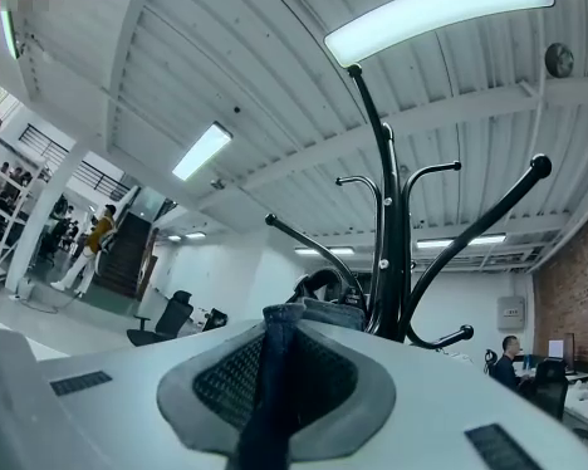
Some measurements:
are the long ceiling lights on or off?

the ceiling lights are on.

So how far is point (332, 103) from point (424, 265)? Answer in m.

roughly 3.79 meters

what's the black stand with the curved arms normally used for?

it's normally used for hanging up coats, hats and bags.

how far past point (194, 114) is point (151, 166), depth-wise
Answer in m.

roughly 1.14 meters

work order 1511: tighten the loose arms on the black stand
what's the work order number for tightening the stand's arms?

the work order number is 1511.

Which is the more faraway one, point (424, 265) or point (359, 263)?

point (359, 263)

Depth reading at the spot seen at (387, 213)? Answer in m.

roughly 0.26 meters

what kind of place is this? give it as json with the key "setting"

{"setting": "office"}

